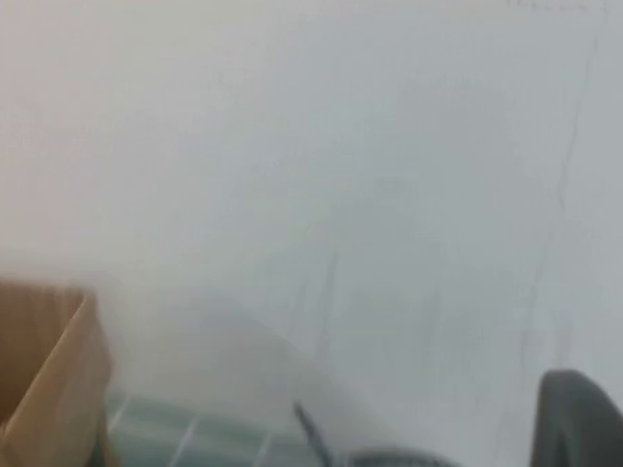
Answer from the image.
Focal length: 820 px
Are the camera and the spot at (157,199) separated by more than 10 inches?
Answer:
yes
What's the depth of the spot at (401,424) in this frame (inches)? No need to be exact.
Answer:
20 inches
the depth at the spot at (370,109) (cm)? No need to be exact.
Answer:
42 centimetres
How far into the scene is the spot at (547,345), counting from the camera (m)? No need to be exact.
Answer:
0.45 metres
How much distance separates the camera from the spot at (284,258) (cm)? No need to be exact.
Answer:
48 centimetres
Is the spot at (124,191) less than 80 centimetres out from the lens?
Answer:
yes
